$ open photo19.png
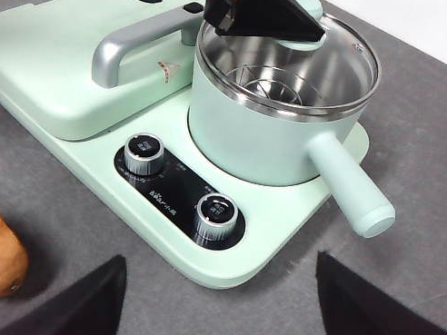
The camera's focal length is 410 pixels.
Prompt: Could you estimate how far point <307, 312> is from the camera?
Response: Around 13.9 in

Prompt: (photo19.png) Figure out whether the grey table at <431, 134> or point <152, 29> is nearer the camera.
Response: Point <152, 29>

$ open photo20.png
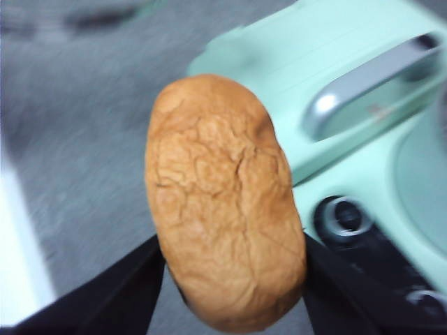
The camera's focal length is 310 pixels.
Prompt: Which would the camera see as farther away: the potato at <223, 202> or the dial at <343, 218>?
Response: The dial

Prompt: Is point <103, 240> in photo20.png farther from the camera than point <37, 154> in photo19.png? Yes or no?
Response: No

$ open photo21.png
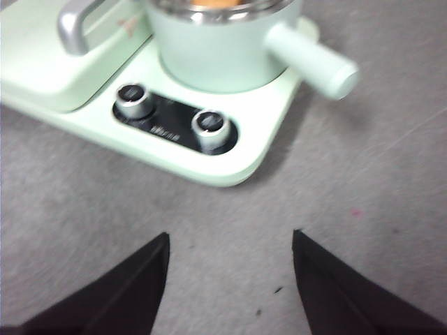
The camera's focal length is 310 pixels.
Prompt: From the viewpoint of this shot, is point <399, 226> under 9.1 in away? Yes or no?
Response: No

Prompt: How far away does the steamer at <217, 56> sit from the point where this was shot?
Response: Around 11.3 in

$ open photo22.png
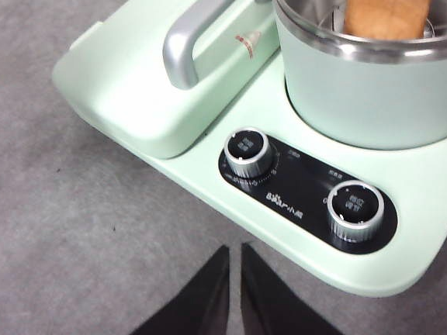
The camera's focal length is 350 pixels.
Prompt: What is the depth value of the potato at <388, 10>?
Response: Around 8.6 in

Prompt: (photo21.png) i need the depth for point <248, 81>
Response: Around 12.4 in

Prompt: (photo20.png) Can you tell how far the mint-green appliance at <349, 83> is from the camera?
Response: Around 9.5 in

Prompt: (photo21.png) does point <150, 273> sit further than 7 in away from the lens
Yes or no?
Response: No

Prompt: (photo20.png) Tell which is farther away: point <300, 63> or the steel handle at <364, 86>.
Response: Point <300, 63>

